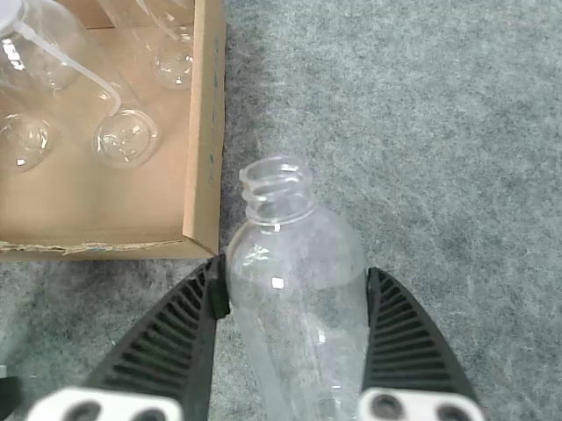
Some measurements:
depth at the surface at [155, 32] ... 11.0 in
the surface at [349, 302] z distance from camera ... 4.9 in
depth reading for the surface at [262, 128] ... 9.8 in
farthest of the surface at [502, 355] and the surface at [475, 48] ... the surface at [475, 48]
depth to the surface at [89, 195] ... 9.9 in
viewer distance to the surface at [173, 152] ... 9.9 in
